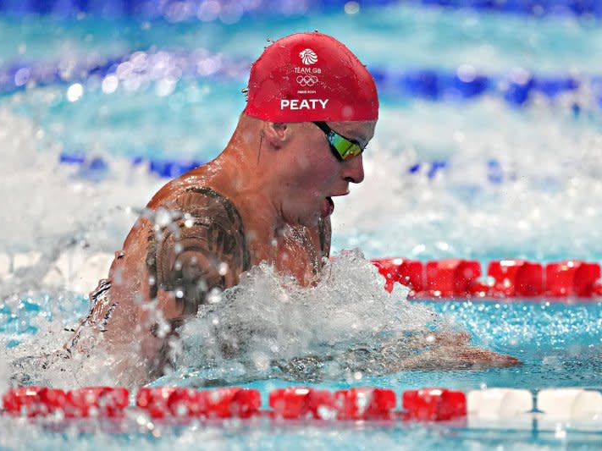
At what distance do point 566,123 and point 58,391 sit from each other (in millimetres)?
11130

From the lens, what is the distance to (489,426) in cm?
443

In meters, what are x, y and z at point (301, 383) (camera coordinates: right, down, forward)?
(0.00, 0.38, 5.03)

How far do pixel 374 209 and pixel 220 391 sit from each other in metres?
8.36

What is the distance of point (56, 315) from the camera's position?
7.09 meters

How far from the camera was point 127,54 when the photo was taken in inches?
674

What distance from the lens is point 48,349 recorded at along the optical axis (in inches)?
235

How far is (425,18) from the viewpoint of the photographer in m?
17.7

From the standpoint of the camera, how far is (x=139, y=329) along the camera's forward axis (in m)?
4.88

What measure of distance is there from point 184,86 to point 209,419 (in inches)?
486

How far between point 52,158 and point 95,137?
1936 millimetres

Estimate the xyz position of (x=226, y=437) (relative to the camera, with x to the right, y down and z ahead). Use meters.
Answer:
(-0.15, 0.44, 4.33)

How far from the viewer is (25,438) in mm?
4372

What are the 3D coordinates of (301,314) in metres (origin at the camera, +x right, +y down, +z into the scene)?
(0.00, 0.24, 5.61)

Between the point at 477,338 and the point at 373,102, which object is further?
the point at 477,338

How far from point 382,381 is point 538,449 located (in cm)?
112

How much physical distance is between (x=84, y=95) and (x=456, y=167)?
340 cm

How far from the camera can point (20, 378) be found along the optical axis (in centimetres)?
526

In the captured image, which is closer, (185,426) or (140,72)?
(185,426)

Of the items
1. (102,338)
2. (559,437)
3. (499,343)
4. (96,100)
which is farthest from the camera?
(96,100)

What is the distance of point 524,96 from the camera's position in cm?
1608

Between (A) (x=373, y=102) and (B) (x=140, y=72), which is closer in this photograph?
(A) (x=373, y=102)

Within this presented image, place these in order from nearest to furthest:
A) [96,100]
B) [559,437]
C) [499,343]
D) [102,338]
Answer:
[559,437] < [102,338] < [499,343] < [96,100]
